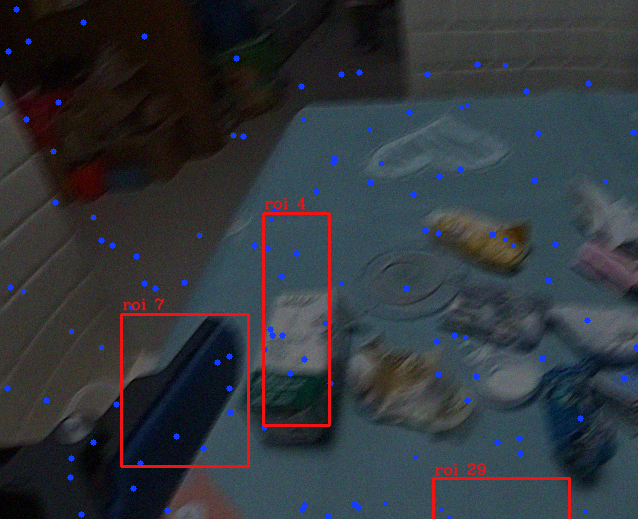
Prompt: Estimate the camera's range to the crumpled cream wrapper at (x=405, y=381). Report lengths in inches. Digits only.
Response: 12.4

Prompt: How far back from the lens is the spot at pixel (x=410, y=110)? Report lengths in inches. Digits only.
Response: 26.4

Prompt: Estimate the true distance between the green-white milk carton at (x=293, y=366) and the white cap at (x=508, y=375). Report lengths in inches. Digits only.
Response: 5.5

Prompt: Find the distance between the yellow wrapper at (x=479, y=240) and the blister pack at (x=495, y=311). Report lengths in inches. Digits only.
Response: 2.8

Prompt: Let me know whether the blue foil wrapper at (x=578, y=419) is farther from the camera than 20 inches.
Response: No

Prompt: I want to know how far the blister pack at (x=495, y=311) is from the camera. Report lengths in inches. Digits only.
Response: 14.2

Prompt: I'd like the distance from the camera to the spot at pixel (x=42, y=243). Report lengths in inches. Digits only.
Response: 25.5

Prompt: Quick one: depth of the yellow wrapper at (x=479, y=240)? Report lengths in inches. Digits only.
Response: 15.9

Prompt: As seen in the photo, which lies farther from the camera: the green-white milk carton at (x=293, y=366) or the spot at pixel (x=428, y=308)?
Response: spot at pixel (x=428, y=308)

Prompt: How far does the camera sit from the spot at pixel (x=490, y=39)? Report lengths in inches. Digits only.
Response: 28.2

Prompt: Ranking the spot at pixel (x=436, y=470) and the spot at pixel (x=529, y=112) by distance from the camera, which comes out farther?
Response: spot at pixel (x=529, y=112)

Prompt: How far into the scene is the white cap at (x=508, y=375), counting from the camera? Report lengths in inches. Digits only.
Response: 12.6

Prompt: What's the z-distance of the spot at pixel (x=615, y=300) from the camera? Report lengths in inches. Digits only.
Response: 13.5

